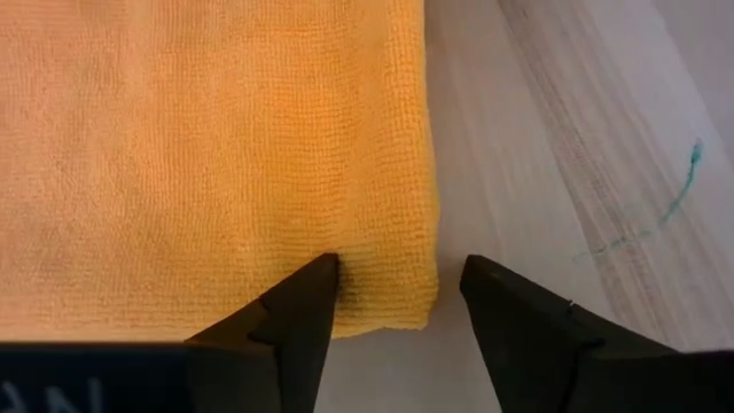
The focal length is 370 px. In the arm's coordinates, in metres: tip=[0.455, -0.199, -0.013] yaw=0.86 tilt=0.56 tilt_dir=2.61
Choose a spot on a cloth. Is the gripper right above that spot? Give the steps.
Cloth: at (215, 139)
Where the gripper would land: (404, 275)
Error right in the image ≈ -0.057 m
Error up in the image ≈ 0.042 m
Image right, in the arm's axes = (cos(yaw), sin(yaw)) = (cos(0.86), sin(0.86)) = (0.652, 0.758)
Image up, in the arm's axes = (-sin(yaw), cos(yaw)) = (-0.758, 0.652)
Move = error right × image right + error up × image up = -0.057 × (0.652, 0.758) + 0.042 × (-0.758, 0.652) = (-0.069, -0.016) m
New position = tip + move = (0.455, -0.199) + (-0.069, -0.016) = (0.386, -0.215) m
Length of the move = √((-0.069)² + (-0.016)²) = 0.071 m
Lined up (within 0.02 m)? 0.071 ≥ 0.02, so no
